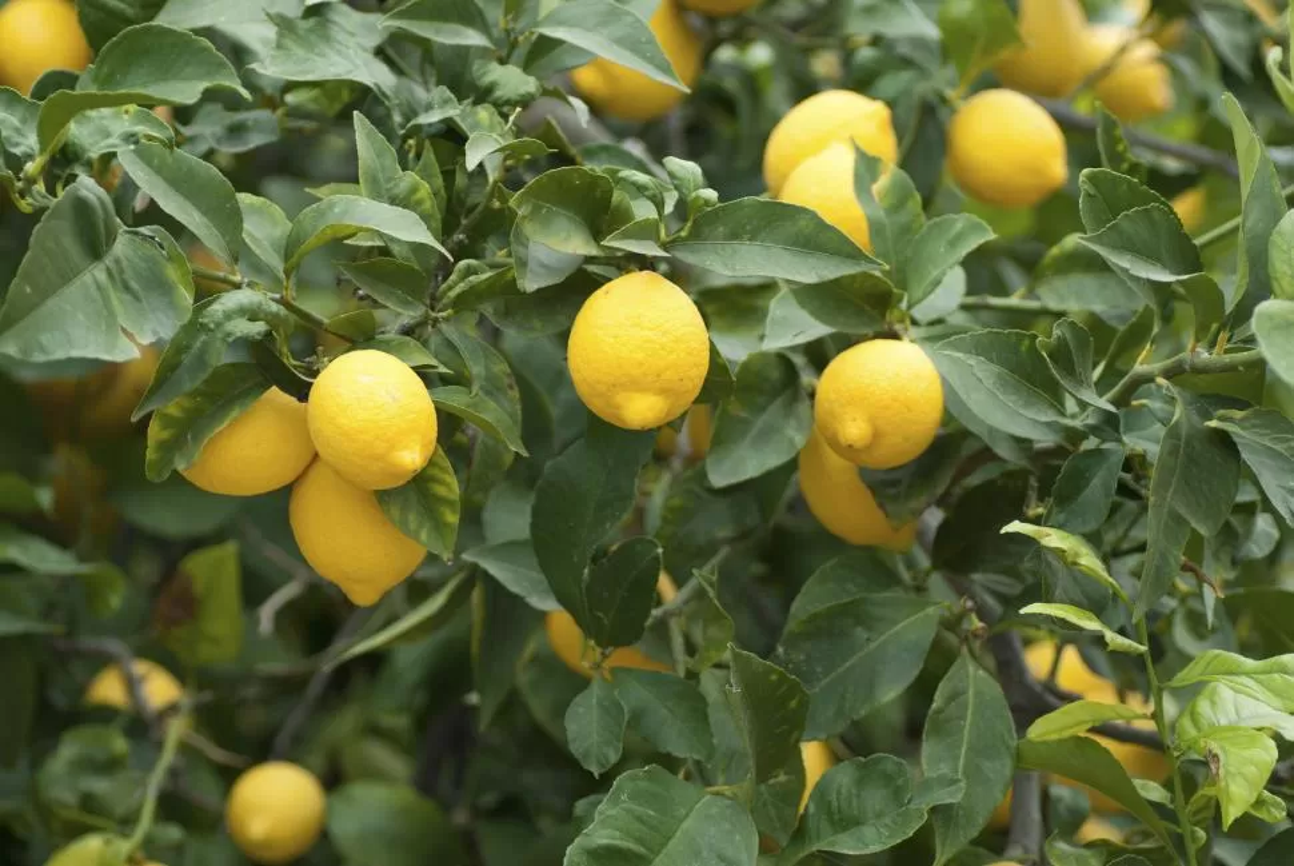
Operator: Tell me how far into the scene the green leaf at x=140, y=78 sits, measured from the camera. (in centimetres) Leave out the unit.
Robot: 101.3
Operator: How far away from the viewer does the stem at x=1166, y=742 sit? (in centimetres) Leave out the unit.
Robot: 97.6
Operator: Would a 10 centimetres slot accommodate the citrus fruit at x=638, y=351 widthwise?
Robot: yes
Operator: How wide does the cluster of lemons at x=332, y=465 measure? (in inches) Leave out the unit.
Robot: 3.9
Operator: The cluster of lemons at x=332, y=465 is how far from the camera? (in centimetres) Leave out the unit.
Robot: 94.9
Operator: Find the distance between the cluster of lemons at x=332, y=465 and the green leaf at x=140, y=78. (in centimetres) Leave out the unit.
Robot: 21.2
